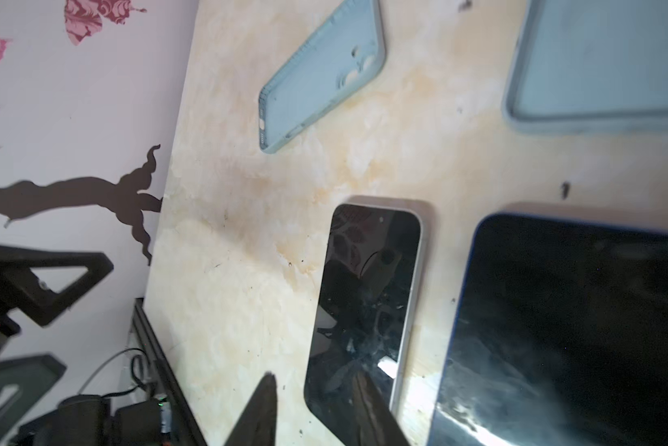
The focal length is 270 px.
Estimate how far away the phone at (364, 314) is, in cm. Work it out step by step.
Real size: about 14.6 cm
Edge pixels: (343, 442), (382, 207)
Size in the image = sqrt((382 - 343)^2 + (442 - 207)^2) = 238 px
Depth = focal length * real size / size in the image = 270 * 14.6 / 238 = 16.6 cm
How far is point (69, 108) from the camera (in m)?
0.497
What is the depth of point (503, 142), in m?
0.136
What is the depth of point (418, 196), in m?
0.166
